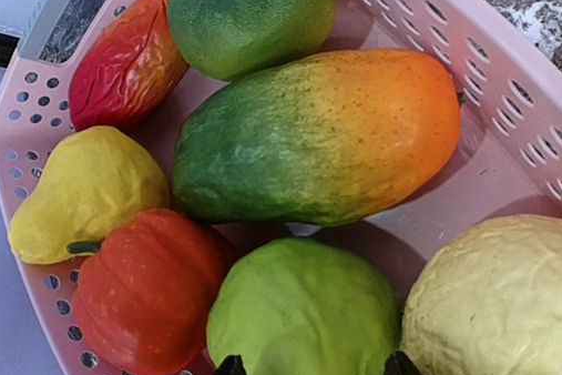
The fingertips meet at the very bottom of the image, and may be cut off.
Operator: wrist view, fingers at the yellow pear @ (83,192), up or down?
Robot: up
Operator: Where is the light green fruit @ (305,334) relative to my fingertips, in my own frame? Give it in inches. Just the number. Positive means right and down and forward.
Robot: (-0.1, -0.2, +0.3)
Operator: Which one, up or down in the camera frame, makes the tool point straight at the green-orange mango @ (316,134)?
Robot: up
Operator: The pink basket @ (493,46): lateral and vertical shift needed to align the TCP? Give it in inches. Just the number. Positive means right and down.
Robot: (+1.5, -3.2)
